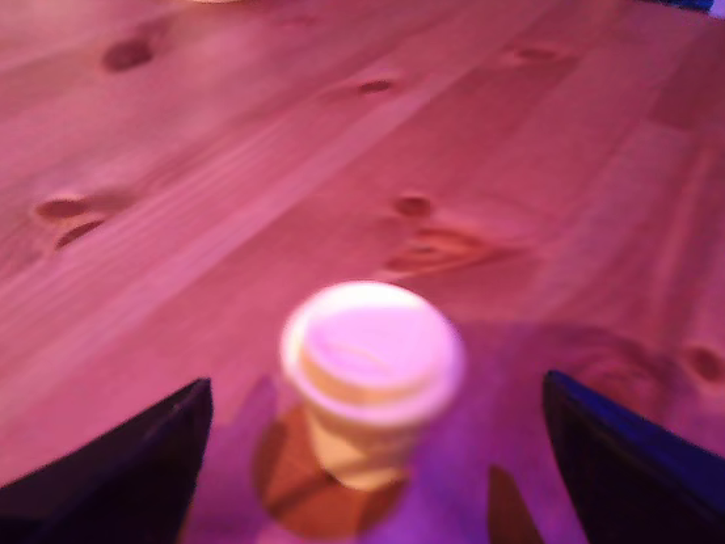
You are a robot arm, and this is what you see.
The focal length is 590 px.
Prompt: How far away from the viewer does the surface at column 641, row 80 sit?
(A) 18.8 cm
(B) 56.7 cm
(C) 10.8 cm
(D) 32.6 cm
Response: (D) 32.6 cm

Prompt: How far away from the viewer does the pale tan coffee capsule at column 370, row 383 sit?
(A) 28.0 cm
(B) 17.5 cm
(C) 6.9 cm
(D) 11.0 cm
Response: (D) 11.0 cm

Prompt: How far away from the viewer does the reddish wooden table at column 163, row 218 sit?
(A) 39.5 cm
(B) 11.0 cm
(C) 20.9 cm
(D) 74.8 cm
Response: (C) 20.9 cm

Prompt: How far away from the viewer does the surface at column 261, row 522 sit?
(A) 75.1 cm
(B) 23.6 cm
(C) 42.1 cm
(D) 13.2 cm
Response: (D) 13.2 cm

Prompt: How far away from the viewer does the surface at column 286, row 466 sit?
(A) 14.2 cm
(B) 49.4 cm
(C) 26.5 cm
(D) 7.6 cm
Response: (A) 14.2 cm

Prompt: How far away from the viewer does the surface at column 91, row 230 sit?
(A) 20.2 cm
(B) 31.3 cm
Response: (A) 20.2 cm

